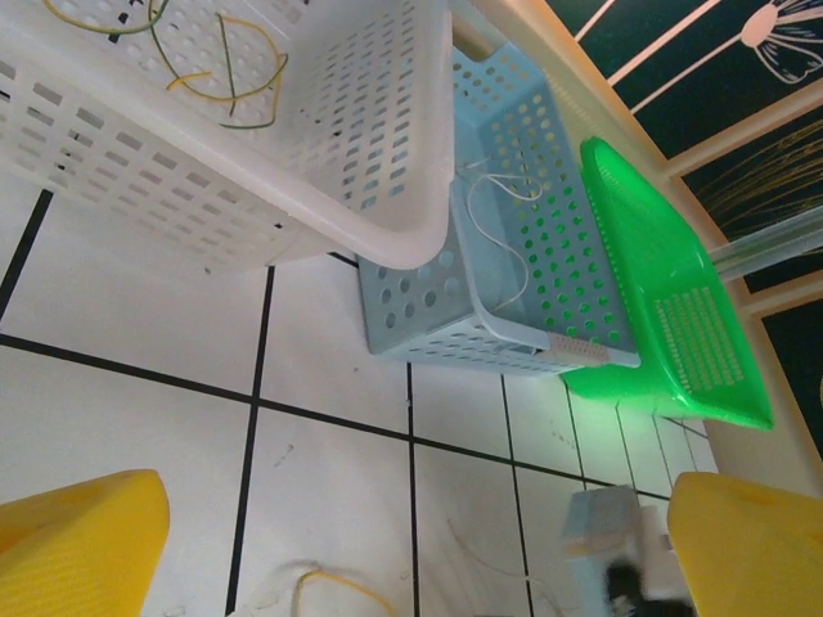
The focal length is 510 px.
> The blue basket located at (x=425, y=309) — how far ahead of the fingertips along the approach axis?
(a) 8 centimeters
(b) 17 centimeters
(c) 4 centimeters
b
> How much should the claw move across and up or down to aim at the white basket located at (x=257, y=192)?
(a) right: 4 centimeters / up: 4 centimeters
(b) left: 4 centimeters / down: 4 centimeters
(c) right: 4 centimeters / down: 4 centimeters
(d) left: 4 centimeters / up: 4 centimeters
d
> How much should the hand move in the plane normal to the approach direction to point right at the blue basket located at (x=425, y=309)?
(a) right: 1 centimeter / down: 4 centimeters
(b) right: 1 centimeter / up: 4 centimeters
a
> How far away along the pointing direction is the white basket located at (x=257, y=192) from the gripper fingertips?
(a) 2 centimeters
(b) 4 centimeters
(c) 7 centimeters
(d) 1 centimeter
c
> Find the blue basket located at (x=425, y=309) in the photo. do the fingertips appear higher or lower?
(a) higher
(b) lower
b
